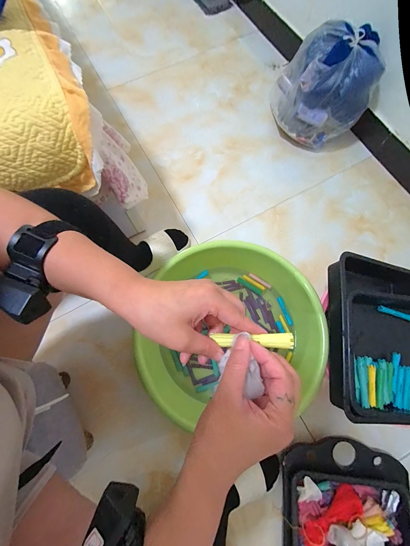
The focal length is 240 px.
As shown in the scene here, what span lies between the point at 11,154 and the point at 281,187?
76.7 cm

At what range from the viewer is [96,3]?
113.9 cm

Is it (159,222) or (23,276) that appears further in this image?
(159,222)

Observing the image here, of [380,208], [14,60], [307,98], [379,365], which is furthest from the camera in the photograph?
[380,208]

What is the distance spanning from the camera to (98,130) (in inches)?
16.62

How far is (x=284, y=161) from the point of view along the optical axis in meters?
0.905

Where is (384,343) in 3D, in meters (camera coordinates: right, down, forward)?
(0.432, 0.171, 0.587)

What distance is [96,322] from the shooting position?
29.42 inches

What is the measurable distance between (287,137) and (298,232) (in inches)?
15.03

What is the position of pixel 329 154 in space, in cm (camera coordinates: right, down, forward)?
(46.3, -44.0, 90.3)

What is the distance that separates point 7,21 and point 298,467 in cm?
109.1

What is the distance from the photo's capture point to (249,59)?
3.434 feet

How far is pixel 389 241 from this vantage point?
0.796m

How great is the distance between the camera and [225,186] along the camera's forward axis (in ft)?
2.918

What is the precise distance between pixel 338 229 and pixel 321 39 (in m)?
0.565

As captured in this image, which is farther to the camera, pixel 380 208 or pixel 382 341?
pixel 380 208

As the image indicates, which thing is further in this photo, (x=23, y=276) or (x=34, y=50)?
(x=34, y=50)

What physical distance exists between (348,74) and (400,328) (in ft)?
2.358

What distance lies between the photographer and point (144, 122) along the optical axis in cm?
96.6

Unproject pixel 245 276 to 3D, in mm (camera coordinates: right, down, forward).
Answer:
(119, 9, 717)

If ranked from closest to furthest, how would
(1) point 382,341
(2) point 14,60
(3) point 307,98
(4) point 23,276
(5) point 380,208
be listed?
(4) point 23,276
(2) point 14,60
(1) point 382,341
(3) point 307,98
(5) point 380,208

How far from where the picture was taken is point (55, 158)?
0.416 m

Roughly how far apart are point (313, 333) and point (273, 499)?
0.439 meters
